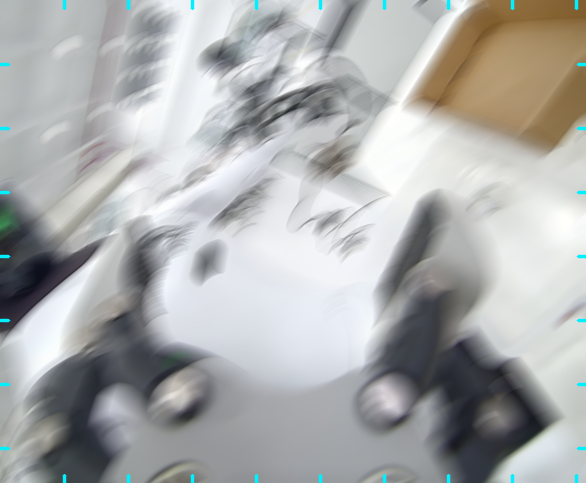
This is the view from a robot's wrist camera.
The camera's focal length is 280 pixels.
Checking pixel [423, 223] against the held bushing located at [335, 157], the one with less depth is pixel [423, 223].
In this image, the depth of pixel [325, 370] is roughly 41.7 cm.
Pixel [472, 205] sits 46.3 cm from the camera.
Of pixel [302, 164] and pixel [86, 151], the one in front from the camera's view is pixel [302, 164].
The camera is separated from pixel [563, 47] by 38.4 cm.
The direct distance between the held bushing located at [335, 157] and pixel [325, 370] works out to 29.9 cm.
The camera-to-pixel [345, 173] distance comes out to 118.9 cm.
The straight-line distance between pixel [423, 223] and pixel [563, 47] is 57.1 cm.
